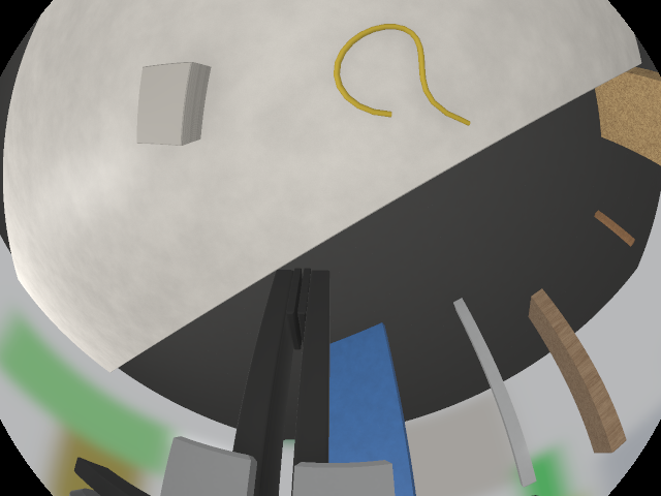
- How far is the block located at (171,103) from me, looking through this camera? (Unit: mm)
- About 118mm.
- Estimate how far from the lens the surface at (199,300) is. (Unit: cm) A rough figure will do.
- Approximately 27cm.
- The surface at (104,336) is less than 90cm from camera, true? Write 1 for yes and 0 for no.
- 1
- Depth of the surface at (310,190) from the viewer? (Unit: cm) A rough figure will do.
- I'd say 20cm.
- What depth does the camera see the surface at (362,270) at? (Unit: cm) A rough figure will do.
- 115cm or so.
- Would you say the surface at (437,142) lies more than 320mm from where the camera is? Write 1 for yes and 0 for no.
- 0
